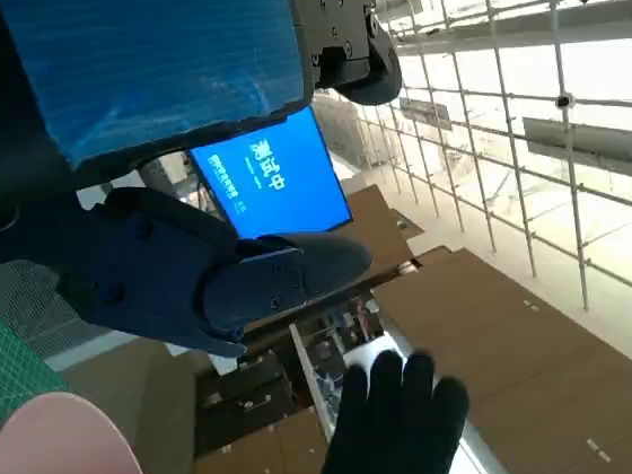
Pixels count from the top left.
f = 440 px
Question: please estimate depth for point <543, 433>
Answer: around 85.3 in

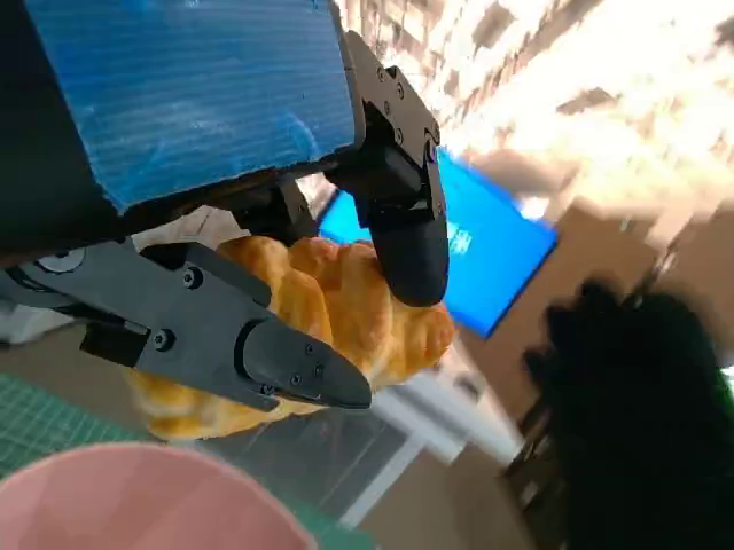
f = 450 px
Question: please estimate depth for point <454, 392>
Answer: around 43.9 in

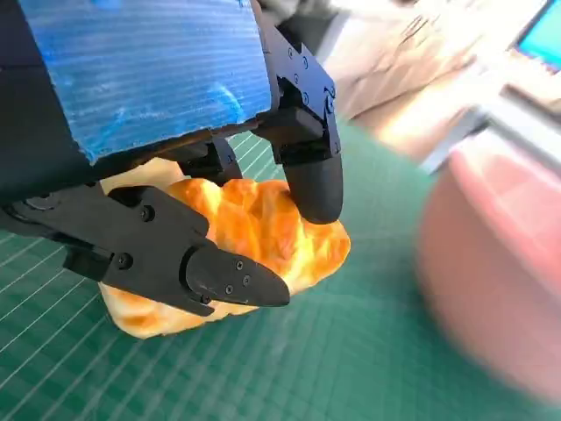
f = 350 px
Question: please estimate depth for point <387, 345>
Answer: around 8.2 in

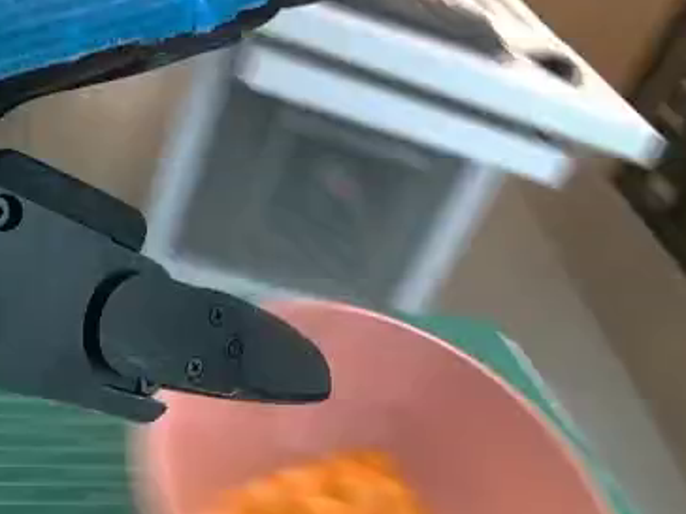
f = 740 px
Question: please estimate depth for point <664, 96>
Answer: around 129.0 in

